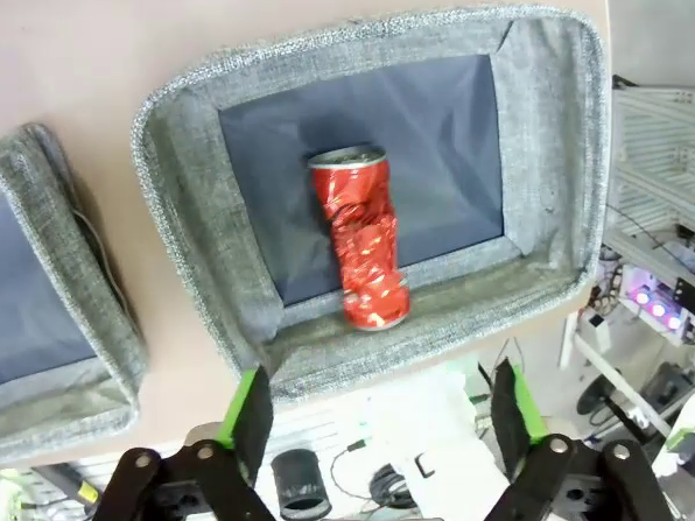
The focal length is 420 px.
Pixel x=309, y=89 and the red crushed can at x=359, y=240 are one hundred six millimetres apart.
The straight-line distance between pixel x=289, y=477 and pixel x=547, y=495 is six hundred eleven millimetres.
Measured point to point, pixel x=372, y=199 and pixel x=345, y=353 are one hundred fourteen millimetres apart.
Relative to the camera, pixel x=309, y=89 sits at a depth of two hundred sixty-three millimetres.
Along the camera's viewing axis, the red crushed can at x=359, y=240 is two hundred seventy-one millimetres out.
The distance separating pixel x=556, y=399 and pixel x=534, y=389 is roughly two hundred fifty-seven millimetres.
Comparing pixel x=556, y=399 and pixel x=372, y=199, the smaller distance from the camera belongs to pixel x=372, y=199.
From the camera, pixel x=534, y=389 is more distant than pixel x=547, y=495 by one thousand nine hundred twenty millimetres.
